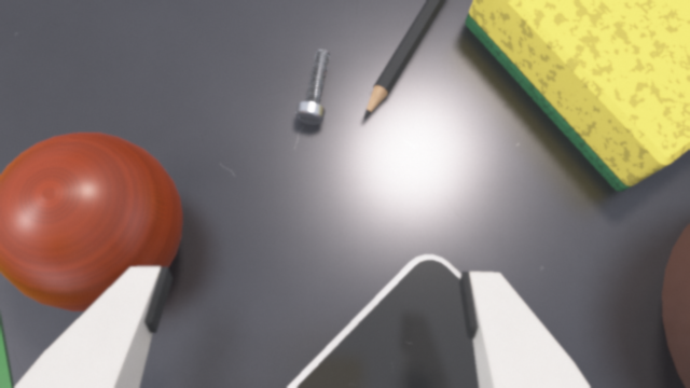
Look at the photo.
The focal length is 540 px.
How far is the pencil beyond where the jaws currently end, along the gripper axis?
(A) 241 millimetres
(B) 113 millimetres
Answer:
(B)
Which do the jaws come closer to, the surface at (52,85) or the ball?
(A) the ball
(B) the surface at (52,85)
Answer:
(A)
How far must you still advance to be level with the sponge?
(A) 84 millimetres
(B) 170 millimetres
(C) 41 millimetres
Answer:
(A)
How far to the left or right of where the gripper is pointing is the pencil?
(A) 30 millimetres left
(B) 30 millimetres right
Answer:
(B)
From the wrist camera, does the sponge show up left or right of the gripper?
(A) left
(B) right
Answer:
(B)
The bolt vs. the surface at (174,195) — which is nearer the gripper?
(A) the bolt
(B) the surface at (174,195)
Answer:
(B)
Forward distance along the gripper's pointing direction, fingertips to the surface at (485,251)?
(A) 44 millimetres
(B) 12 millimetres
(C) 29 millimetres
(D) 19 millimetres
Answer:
(A)
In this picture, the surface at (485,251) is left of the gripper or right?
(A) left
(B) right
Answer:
(B)
